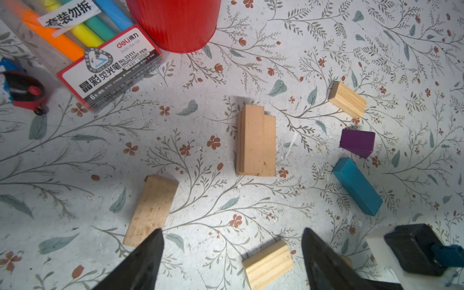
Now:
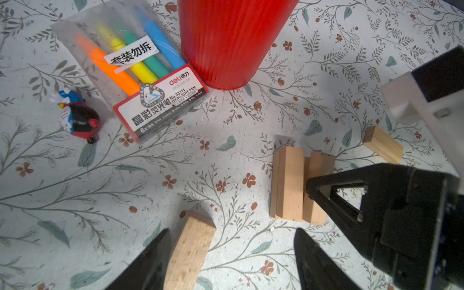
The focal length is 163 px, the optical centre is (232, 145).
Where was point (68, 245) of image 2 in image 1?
[31, 215]
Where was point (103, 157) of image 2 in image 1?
[56, 129]
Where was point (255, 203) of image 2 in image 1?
[221, 163]
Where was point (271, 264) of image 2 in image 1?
[239, 217]
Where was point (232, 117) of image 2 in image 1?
[192, 81]
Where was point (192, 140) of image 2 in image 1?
[150, 106]
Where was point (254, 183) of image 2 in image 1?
[218, 144]
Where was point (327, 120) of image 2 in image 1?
[292, 79]
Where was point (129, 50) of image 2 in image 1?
[66, 10]
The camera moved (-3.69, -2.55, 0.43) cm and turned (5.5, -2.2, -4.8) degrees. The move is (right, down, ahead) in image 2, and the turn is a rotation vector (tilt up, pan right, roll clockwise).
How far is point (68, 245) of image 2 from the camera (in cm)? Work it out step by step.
Same point in image 1: (31, 215)
Lens distortion: small, but non-square pixels can throw off triangulation
Depth by eye ≈ 15.1 cm
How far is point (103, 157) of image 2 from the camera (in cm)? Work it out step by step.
Same point in image 1: (56, 129)
Lens distortion: small
With the camera's turn undone = (56, 129) rotated by (-5.5, 2.2, 4.8) degrees = (72, 131)
Disparity in x = 72 - 103 = -31 px
Pixels from centre = 72 - 232 = -160 px
Depth = (focal length × move right - pixels from centre × move ahead) / disparity = (163 × (-3.69) - (-160) × 0.43) / (-31) = (-601.47 - (-68.8)) / (-31) = -532.67 / (-31) = 17.2 cm
